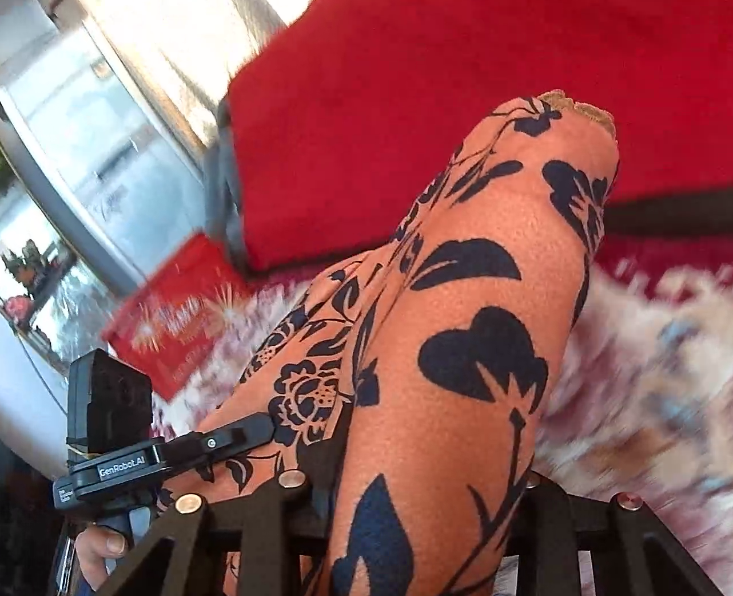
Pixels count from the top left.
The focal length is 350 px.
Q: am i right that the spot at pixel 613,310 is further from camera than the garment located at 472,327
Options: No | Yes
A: Yes
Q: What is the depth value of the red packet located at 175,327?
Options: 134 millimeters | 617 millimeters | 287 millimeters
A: 617 millimeters
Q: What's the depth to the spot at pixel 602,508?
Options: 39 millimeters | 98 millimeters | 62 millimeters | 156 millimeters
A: 62 millimeters
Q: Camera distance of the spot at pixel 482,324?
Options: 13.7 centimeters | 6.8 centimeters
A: 6.8 centimeters
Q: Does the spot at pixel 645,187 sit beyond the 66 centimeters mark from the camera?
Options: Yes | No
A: No
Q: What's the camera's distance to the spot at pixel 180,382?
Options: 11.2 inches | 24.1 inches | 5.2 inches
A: 24.1 inches
